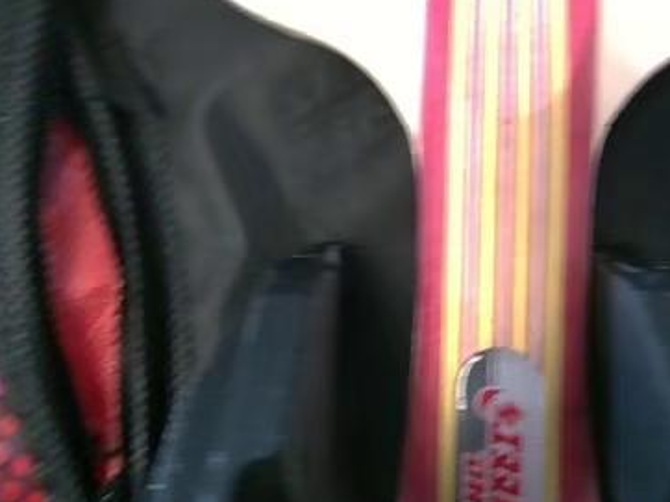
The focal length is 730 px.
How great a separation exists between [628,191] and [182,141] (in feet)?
0.23

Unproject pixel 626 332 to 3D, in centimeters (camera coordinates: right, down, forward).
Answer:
(3.2, 0.9, 7.7)

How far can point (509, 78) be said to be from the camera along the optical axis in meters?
0.08

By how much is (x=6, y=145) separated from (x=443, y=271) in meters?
0.07

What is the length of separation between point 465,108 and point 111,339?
0.228 ft

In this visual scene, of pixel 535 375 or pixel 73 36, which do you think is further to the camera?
pixel 73 36

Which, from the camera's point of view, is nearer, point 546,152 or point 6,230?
point 546,152

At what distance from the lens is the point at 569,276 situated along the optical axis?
8.4cm

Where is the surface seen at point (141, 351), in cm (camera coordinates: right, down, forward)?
(-3.1, 1.6, 12.1)

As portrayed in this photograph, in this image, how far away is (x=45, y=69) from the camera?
12.0cm

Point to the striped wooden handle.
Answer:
(504, 154)

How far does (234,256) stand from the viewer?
4.70 inches

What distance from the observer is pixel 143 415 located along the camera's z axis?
12.1 cm

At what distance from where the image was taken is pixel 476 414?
0.282 feet

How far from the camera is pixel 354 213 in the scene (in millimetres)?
113

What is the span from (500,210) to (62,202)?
0.241ft

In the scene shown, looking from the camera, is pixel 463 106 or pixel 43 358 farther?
pixel 43 358

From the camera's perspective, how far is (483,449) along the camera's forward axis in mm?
86
